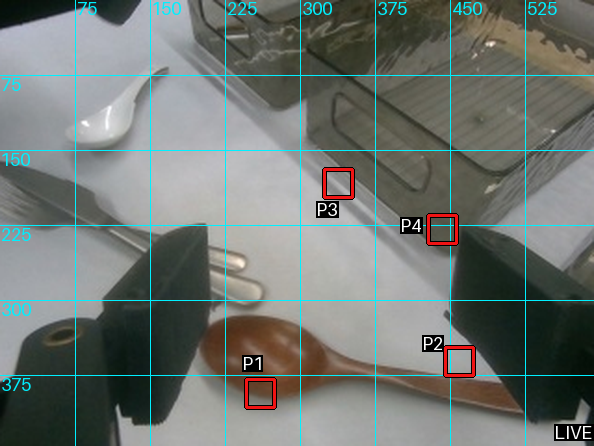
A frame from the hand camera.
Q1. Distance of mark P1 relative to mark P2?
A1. ~10.8cm

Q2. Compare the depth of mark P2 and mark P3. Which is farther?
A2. mark P3

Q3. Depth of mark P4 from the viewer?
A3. ~24.5cm

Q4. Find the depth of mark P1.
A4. ~19.6cm

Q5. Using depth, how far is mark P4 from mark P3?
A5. ~8.4cm

